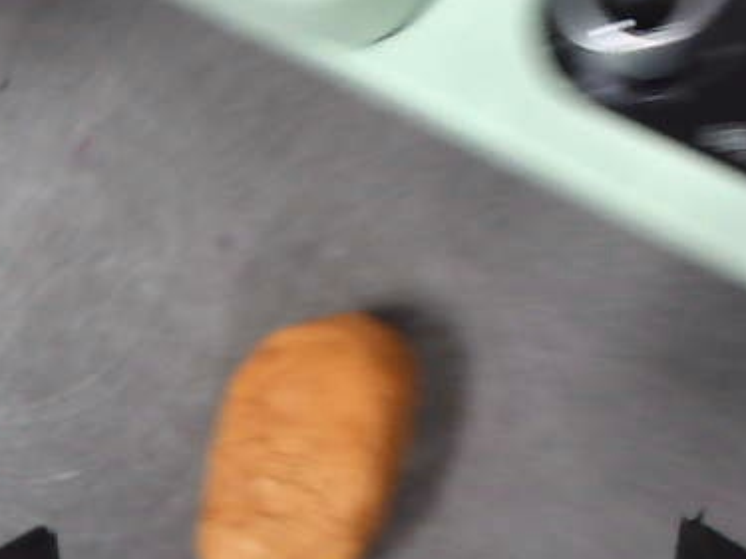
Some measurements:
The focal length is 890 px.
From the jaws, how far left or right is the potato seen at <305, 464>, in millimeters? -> It comes to 17 millimeters to the left.
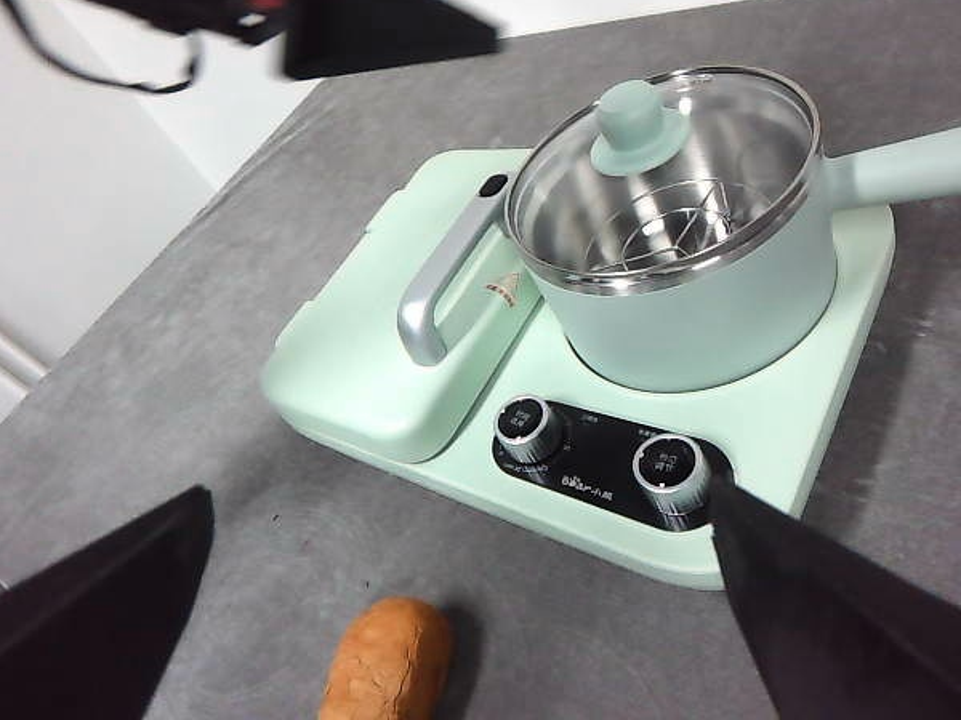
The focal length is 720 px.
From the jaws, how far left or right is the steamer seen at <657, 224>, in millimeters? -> It comes to 105 millimeters to the right.
